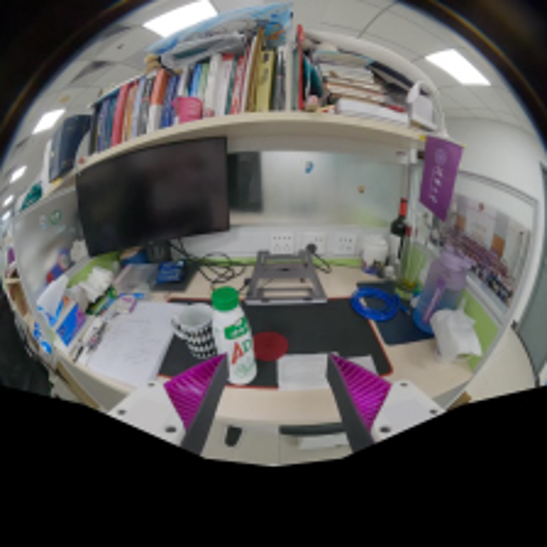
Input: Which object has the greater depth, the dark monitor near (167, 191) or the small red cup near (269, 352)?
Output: the dark monitor
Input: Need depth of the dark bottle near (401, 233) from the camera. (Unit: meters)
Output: about 0.592 meters
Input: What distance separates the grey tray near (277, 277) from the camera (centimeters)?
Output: about 61.7 centimeters
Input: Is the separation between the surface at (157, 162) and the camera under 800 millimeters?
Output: yep
